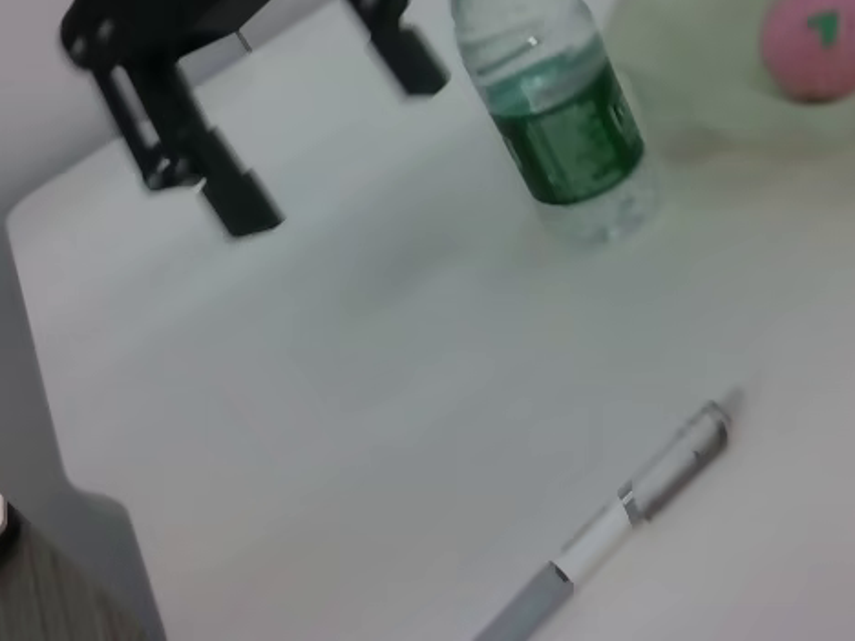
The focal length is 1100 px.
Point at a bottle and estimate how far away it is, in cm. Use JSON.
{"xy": [536, 61], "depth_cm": 46.9}
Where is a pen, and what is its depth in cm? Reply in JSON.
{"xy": [702, 439], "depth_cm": 40.0}
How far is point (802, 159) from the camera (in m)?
0.51
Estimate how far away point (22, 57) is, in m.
0.85
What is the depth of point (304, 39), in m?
0.89
